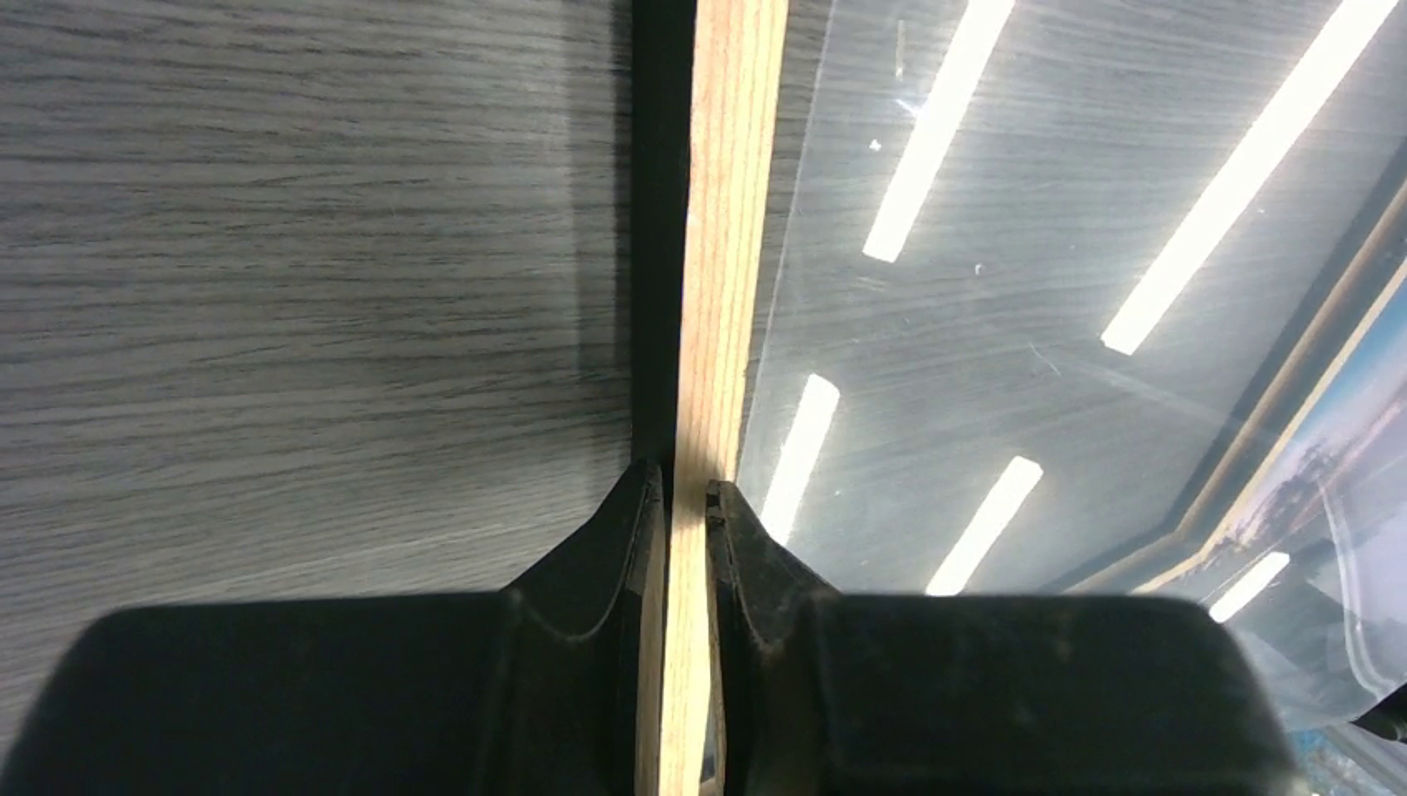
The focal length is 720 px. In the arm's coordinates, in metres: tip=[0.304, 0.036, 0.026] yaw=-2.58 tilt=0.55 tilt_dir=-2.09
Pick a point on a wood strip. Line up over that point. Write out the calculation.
Wood strip: pixel (725, 115)
Spot straight below the gripper: (651, 440)
Offset right in the image ~ 0.011 m
Offset up in the image ~ 0.072 m
Image right, in the arm's axes = (cos(yaw), sin(yaw)) = (cos(-2.58), sin(-2.58)) = (-0.846, -0.533)
Image up, in the arm's axes = (-sin(yaw), cos(yaw)) = (0.533, -0.846)
Move = offset right * image right + offset up * image up = 0.011 * (-0.846, -0.533) + 0.072 * (0.533, -0.846) = (0.029, -0.067) m
Target = tip + move = (0.304, 0.036) + (0.029, -0.067) = (0.333, -0.031) m
Length of the move = sqrt(0.029**2 + (-0.067)**2) = 0.073 m
Lined up to begin with (within 0.02 m)? 0.073 >= 0.02, so no
